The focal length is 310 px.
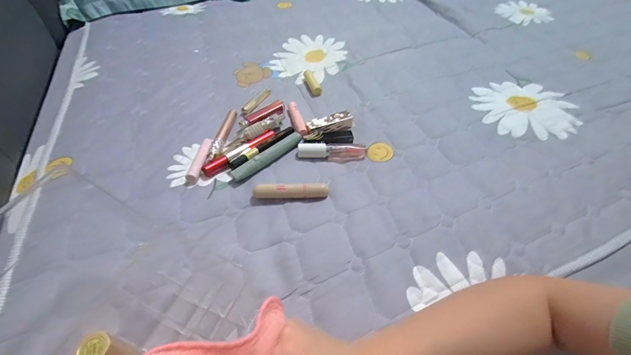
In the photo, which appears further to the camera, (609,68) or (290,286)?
(609,68)

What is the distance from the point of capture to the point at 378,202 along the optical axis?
43.1 cm

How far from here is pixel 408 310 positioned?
1.113ft

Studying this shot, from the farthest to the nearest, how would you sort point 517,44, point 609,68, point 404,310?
1. point 517,44
2. point 609,68
3. point 404,310

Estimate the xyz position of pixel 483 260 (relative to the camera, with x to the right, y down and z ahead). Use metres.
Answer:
(0.202, 0.099, 0.375)

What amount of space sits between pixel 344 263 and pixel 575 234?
29.7 cm

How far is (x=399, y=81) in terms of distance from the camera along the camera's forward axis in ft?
2.08

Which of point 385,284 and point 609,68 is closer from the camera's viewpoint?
point 385,284

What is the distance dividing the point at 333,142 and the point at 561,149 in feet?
1.18

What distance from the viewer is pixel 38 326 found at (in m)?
0.32

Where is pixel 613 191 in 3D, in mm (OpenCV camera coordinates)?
(419, 20, 438)

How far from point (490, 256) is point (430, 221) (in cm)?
7.8

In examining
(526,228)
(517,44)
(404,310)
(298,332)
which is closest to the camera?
(298,332)

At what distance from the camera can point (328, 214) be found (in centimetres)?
42.1

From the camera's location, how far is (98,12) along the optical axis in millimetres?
814

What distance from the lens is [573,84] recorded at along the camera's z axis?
628mm

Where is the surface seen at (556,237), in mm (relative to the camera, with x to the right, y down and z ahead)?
(304, 76, 394)

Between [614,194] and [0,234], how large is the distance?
0.82 meters

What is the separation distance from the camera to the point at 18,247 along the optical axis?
0.39 m

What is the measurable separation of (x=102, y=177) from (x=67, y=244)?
0.11 m

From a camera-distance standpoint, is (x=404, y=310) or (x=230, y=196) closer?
(x=404, y=310)

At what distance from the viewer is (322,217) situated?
1.369 ft

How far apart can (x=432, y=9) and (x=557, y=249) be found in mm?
740
